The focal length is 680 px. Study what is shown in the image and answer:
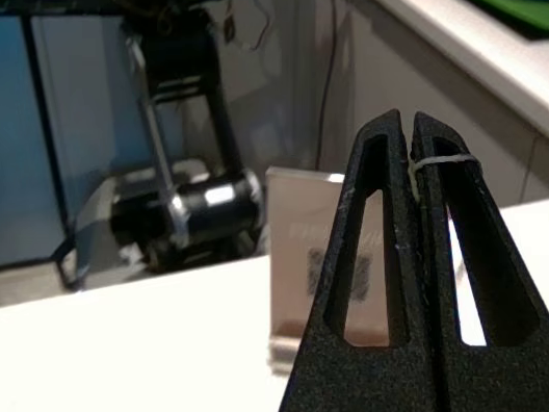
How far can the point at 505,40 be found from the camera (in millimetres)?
1051

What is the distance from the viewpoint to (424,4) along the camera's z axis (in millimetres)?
1183

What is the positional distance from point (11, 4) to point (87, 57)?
446mm

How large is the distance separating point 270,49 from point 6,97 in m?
0.66

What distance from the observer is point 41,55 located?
167.0 cm

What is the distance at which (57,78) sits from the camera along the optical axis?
1.71 m

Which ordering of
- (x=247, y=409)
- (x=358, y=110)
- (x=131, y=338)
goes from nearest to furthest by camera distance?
(x=247, y=409)
(x=131, y=338)
(x=358, y=110)

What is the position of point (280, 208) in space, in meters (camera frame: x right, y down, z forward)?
(0.006, 0.002, 0.460)

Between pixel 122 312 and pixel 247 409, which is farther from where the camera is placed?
pixel 122 312

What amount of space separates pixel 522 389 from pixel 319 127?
182.6 cm

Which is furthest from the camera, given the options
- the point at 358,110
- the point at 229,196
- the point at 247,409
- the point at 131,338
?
the point at 358,110

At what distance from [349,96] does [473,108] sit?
569 mm

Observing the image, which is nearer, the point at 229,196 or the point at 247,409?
the point at 247,409

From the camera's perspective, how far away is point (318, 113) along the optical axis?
6.125 ft

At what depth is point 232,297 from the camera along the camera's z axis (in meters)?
0.57

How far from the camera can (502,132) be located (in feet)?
3.33

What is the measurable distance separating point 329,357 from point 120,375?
1.494 feet

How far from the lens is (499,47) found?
102.8 cm

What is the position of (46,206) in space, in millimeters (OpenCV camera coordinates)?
(-588, 0, 1852)

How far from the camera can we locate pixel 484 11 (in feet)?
3.77

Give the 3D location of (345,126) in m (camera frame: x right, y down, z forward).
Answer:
(0.185, -0.200, 1.696)

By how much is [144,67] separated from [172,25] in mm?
98

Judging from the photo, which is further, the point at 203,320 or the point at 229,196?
the point at 229,196
